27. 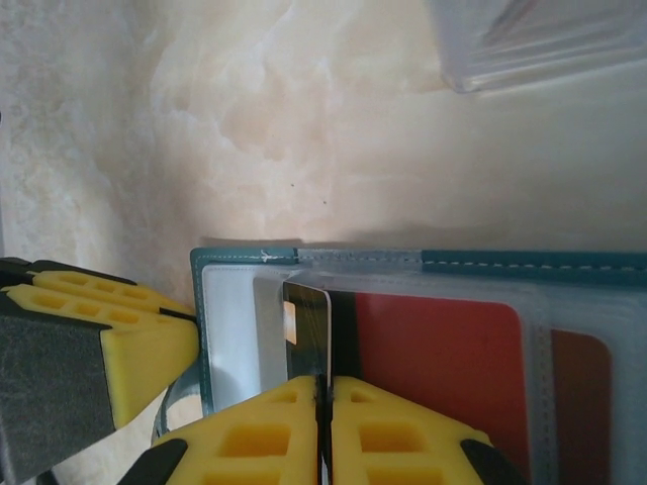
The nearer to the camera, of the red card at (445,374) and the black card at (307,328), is the red card.
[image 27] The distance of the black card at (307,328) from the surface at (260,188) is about 2.0 inches.
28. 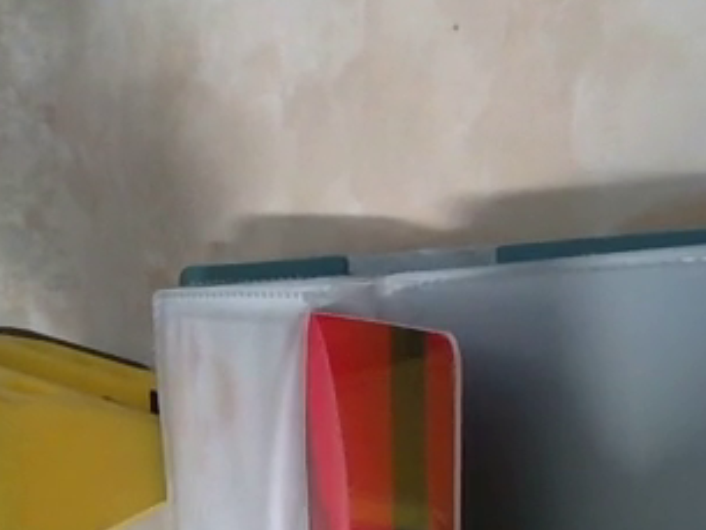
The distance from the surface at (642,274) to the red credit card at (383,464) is 1.7 inches.
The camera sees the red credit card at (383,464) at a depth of 4.4 inches.
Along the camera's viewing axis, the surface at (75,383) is 8.0 inches out.
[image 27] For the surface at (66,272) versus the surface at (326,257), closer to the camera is the surface at (326,257).
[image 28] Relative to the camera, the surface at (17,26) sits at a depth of 12.5 inches.
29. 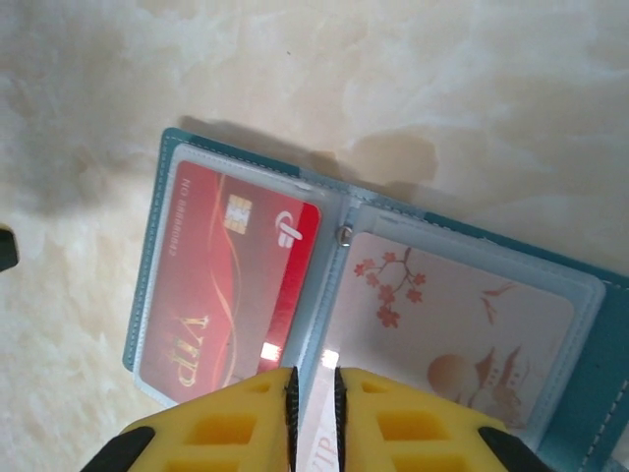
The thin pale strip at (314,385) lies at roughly 4.6 inches from the camera.
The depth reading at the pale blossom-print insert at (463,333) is 3.8 inches.
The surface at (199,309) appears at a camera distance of 5.2 inches.
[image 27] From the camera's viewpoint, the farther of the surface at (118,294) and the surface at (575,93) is the surface at (118,294).
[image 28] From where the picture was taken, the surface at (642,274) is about 3.4 inches away.
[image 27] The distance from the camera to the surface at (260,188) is 5.2 inches.
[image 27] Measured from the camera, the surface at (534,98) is 3.0 inches away.
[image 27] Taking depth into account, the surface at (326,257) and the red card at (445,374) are 1.8 inches apart.
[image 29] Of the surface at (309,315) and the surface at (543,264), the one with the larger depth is the surface at (309,315).
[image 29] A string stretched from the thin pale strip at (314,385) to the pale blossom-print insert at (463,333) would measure 1.9 inches.
